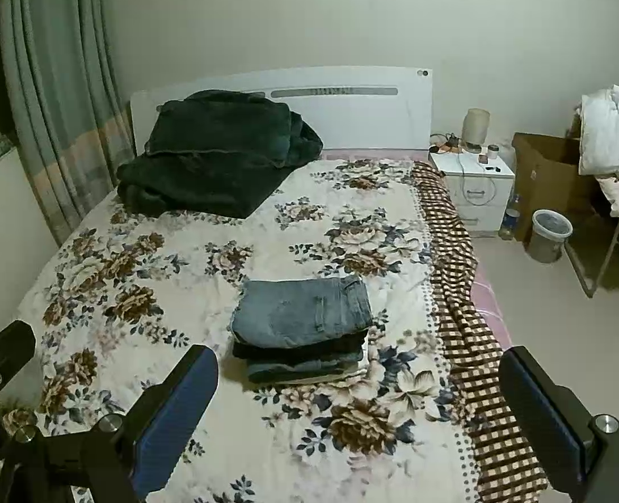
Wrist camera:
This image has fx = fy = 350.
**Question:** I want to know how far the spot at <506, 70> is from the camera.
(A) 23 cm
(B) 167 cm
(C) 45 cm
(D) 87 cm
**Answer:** (B)

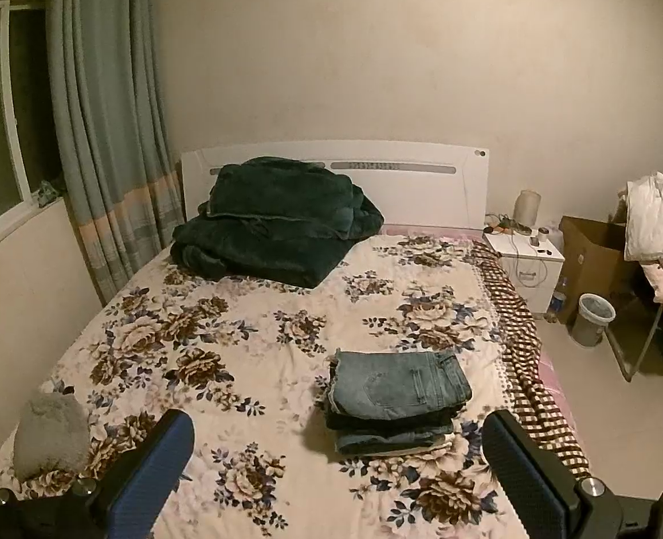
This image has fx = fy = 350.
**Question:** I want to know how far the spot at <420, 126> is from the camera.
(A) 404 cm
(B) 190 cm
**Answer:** (B)

